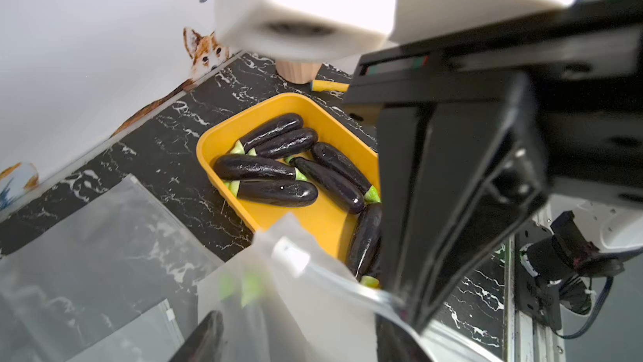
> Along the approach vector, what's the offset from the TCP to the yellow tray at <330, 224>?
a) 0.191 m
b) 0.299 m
b
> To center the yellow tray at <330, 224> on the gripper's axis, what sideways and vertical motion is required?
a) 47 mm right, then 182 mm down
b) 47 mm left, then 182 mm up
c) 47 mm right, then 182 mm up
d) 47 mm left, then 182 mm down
a
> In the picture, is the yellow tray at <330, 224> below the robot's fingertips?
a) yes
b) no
b
